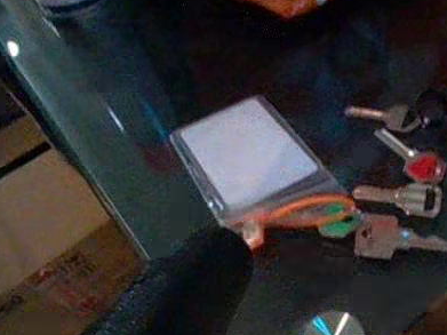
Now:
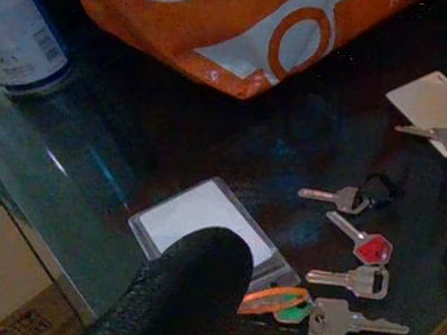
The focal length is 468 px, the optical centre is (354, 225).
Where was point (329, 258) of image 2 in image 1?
[378, 175]
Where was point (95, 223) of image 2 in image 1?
[136, 139]
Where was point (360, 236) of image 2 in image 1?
[411, 153]
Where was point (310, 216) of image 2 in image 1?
[357, 135]
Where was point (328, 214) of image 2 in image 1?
[376, 132]
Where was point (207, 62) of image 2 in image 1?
out of view
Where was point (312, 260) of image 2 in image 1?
[359, 175]
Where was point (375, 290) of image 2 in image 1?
[427, 208]
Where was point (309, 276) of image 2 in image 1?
[355, 192]
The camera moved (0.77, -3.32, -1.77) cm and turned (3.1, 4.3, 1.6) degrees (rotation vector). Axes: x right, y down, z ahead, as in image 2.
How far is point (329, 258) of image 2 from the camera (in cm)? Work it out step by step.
Match in image 1: (378, 175)
Lens distortion: small
With the camera's turn undone = (378, 175) rotated by (-3.1, -4.3, -1.6) degrees = (342, 200)
Parallax in y = 200 - 258 = -58 px
Pixels from centre = 200 - 225 = -25 px
Depth = (focal length × move down - pixels from centre × move ahead) / parallax = (468 × (-3.32) - (-25) × (-1.77)) / (-58) = (-1553.76 - 44.25) / (-58) = -1598.01 / (-58) = 27.6 cm
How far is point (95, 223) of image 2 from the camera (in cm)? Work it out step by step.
Match in image 1: (136, 139)
Lens distortion: small
With the camera's turn undone = (136, 139) rotated by (-3.1, -4.3, -1.6) degrees = (92, 169)
Parallax in y = 169 - 223 = -54 px
Pixels from centre = 169 - 225 = -56 px
Depth = (focal length × move down - pixels from centre × move ahead) / parallax = (468 × (-3.32) - (-56) × (-1.77)) / (-54) = (-1553.76 - 99.12) / (-54) = -1652.88 / (-54) = 30.6 cm
